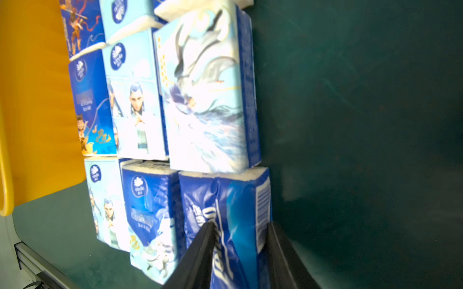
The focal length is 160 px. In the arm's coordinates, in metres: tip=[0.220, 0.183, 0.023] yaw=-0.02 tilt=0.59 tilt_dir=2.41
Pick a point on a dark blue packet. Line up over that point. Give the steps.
Dark blue packet: at (240, 212)
Spot straight below the gripper: (234, 235)
Gap right in the image ~ 0.011 m
Gap up in the image ~ 0.021 m
Image right, in the arm's axes = (cos(yaw), sin(yaw)) = (cos(-0.02), sin(-0.02)) = (1.000, -0.020)
Image up, in the arm's axes = (-sin(yaw), cos(yaw)) = (0.020, 1.000)
Move = gap right * image right + gap up * image up = 0.011 * (1.000, -0.020) + 0.021 * (0.020, 1.000) = (0.011, 0.021) m
Target = tip + move = (0.220, 0.183) + (0.011, 0.021) = (0.231, 0.204) m
Distance to move = sqrt(0.011**2 + 0.021**2) = 0.024 m
Lined up before moving (within 0.02 m)? 0.024 >= 0.02, so no
